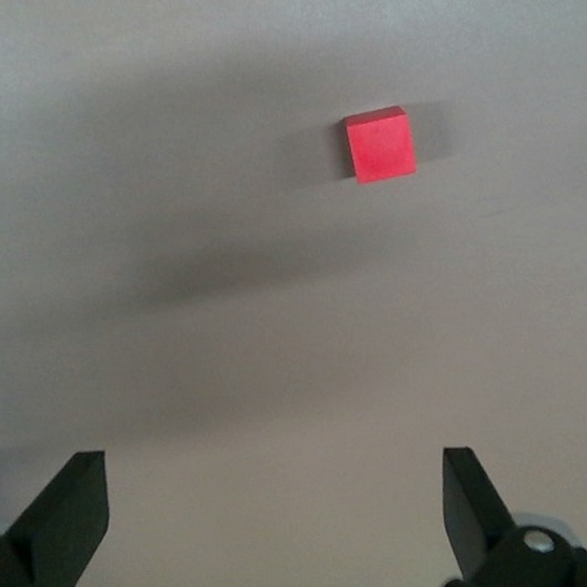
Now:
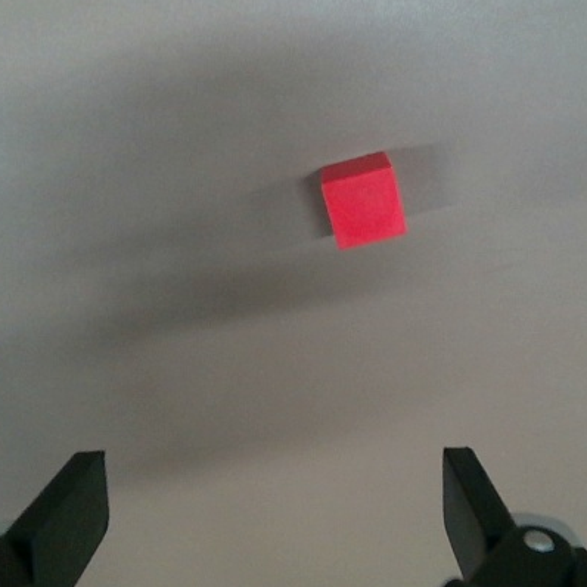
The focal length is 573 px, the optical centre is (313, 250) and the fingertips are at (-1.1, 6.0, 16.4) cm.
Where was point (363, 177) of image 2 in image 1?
[382, 121]
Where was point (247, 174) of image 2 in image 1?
[280, 121]
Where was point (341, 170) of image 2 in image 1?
[362, 118]
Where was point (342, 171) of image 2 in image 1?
[363, 119]
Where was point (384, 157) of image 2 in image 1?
[399, 109]
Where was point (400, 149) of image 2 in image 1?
[413, 104]
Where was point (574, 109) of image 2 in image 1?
[563, 77]
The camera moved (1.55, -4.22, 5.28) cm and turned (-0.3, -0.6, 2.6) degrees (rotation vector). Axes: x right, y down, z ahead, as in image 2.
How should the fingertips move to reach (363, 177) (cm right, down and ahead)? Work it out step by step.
Same point in image 1: (382, 121)
Lens distortion: small
Corrected for the turn = (382, 121) rotated by (0.3, 0.6, -2.6) degrees = (382, 115)
Parallax in y = 115 - 177 = -62 px
Pixels from centre = 115 - 250 = -135 px
Depth = (focal length * move down - pixels from centre * move ahead) / parallax = (573 * (-4.22) - (-135) * 5.28) / (-62) = (-2418.06 - (-712.8)) / (-62) = -1705.26 / (-62) = 27.5 cm
Right of the camera = (x - centre x) * depth / focal length = (363 - 313) * 27.5 / 573 = 2.4 cm
Down from the camera = (y - centre y) * depth / focal length = (177 - 250) * 27.5 / 573 = -3.5 cm
Offset = (right, down, depth) - fingertips = (2.4, -3.5, 27.5) - (-1.1, 6.0, 16.4) = (3.5, -9.5, 11.1) cm
If I closed now, would that point be between the fingertips? no
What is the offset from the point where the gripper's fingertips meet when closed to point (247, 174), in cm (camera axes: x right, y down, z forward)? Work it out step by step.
Same point in image 1: (280, 121)
Lens distortion: small
Corrected for the turn = (280, 121) rotated by (0.3, 0.6, -2.6) degrees = (280, 119)
Parallax in y = 119 - 174 = -55 px
Pixels from centre = 119 - 250 = -131 px
Depth = (focal length * move down - pixels from centre * move ahead) / parallax = (573 * (-4.22) - (-131) * 5.28) / (-55) = (-2418.06 - (-691.68)) / (-55) = -1726.38 / (-55) = 31.4 cm
Right of the camera = (x - centre x) * depth / focal length = (247 - 313) * 31.4 / 573 = -3.6 cm
Down from the camera = (y - centre y) * depth / focal length = (174 - 250) * 31.4 / 573 = -4.2 cm
Offset = (right, down, depth) - fingertips = (-3.6, -4.2, 31.4) - (-1.1, 6.0, 16.4) = (-2.5, -10.2, 15.0) cm
If I closed now, would that point be between the fingertips? no
